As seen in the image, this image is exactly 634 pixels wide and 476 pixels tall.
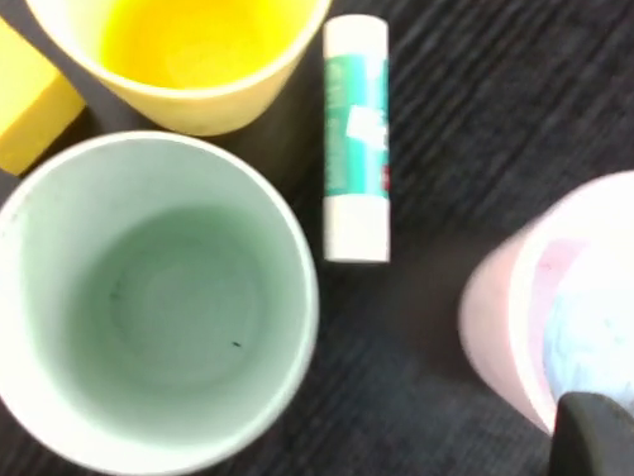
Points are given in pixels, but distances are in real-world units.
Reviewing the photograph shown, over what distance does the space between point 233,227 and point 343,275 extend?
2.66 inches

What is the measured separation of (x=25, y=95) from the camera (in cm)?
23.3

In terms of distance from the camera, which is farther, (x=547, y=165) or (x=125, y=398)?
(x=547, y=165)

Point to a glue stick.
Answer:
[357,136]

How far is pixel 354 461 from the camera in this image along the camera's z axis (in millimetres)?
268

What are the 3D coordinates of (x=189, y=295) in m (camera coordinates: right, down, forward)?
(-0.041, 0.018, 0.247)

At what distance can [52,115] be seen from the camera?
0.25 m

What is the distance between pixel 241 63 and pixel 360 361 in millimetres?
111

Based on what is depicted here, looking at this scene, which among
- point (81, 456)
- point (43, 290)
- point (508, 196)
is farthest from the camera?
point (508, 196)

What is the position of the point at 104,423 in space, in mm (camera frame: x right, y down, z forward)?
(-51, 44, 184)

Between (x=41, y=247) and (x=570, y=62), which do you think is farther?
(x=570, y=62)

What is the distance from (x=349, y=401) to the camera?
0.27m

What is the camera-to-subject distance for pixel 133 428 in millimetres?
188

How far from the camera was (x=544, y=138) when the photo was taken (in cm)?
28.6

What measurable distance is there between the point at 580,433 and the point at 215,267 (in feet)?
0.54

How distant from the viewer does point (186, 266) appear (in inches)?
9.72

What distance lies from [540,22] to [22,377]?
22.0 cm

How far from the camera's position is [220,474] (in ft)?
0.87
